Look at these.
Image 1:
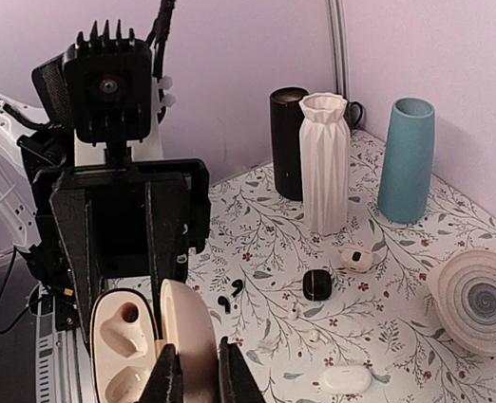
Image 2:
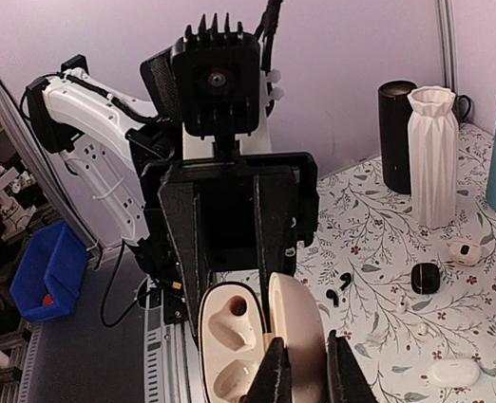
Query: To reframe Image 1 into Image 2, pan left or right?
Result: left
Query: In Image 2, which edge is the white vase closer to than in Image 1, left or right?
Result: right
